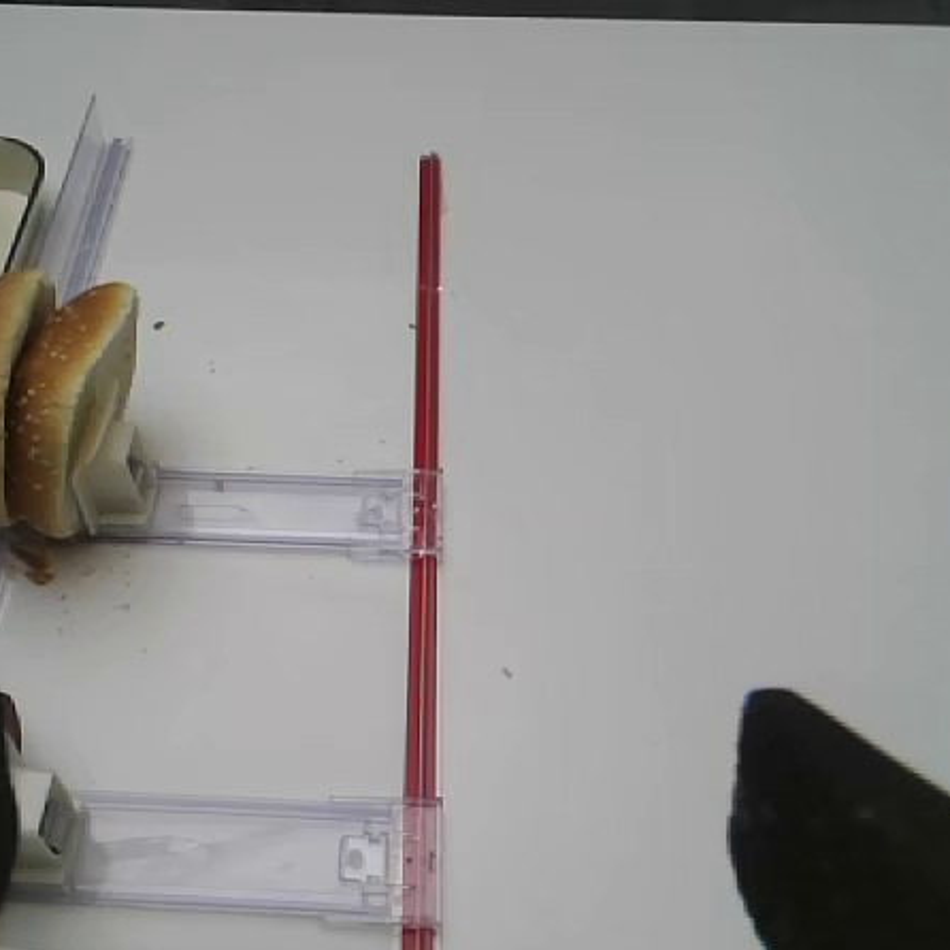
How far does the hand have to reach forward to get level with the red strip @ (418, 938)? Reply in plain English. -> The approach depth from the fingertips to the red strip @ (418, 938) is about 14.3 cm.
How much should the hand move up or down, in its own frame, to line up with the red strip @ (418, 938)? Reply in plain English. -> The gripper's vertical error to the red strip @ (418, 938), expressed in its own frame, is 17.0 cm down.
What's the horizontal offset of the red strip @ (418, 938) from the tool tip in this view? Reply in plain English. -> In the left-right direction, the red strip @ (418, 938) is displaced from the claw by 1.4 cm right.
